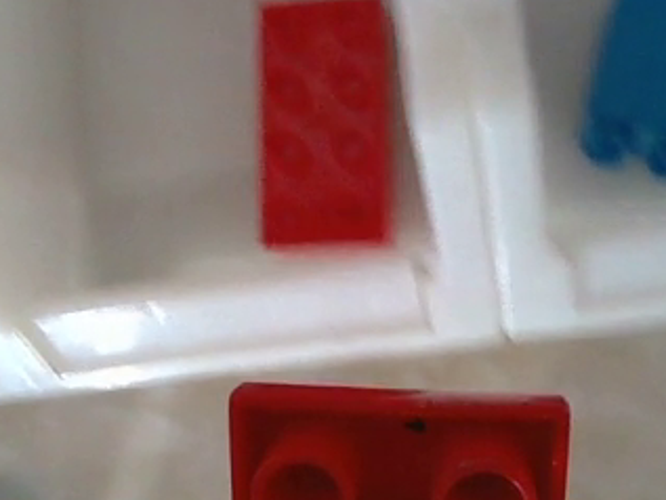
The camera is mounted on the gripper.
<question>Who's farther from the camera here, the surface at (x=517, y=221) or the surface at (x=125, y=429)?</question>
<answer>The surface at (x=125, y=429)</answer>
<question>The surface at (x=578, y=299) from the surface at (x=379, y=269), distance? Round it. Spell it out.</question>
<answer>Four centimetres</answer>
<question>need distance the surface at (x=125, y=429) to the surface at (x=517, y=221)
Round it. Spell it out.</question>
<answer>Thirteen centimetres</answer>
